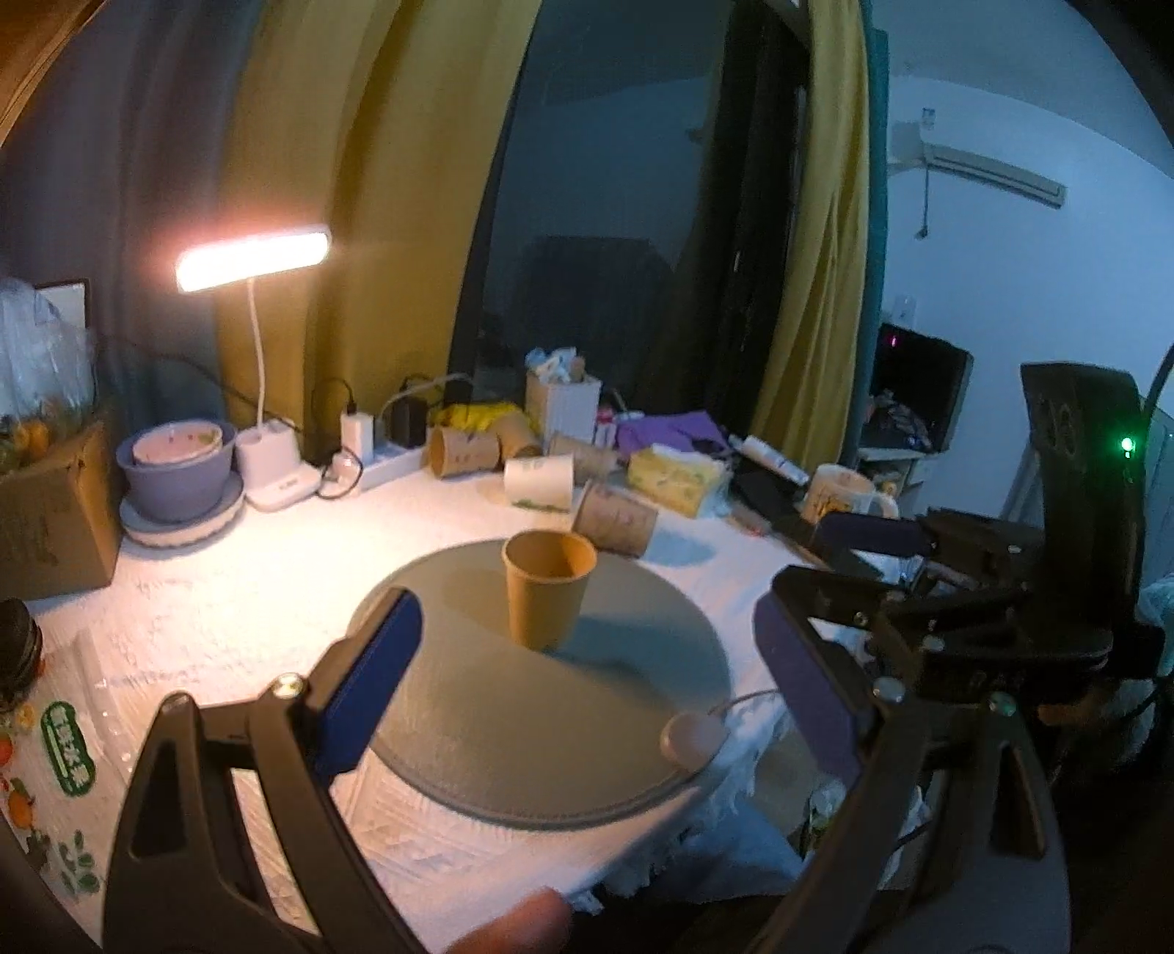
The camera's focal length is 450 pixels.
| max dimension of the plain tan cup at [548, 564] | 9.4 centimeters |
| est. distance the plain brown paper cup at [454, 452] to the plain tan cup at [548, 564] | 27.3 centimeters |
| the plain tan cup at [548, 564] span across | 5.6 centimeters |
